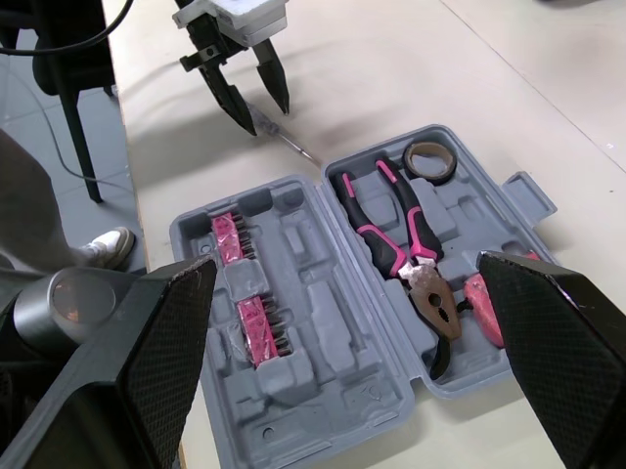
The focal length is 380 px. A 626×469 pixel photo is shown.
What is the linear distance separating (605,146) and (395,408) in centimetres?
31.0

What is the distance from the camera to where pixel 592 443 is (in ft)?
0.207

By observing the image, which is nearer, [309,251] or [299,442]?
[299,442]

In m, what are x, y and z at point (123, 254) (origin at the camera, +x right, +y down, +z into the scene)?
(-0.559, 0.058, 1.110)

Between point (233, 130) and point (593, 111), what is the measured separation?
346 millimetres

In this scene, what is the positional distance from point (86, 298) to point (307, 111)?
0.875 ft

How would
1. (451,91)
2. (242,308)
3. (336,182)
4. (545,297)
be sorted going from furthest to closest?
1. (451,91)
2. (336,182)
3. (242,308)
4. (545,297)

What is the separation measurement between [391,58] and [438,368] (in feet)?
1.045

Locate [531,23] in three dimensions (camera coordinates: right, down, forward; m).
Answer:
(0.251, -0.245, 0.444)

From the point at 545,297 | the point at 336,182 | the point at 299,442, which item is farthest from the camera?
the point at 336,182

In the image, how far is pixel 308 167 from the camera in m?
0.327

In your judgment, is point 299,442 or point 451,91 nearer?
point 299,442

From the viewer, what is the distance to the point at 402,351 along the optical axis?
0.232 metres

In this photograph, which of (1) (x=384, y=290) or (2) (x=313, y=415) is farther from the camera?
(1) (x=384, y=290)

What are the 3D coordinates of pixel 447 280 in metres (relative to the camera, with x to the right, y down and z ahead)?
(0.091, 0.032, 0.267)

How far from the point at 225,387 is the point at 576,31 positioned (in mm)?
520

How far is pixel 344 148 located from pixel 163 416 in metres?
0.295

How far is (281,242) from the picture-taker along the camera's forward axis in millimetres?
280

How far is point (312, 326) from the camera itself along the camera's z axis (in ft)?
0.799

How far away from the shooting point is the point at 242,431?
8.69 inches

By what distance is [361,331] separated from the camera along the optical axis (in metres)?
0.241

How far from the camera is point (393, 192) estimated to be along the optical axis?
1.002 ft

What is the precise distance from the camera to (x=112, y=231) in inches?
44.23
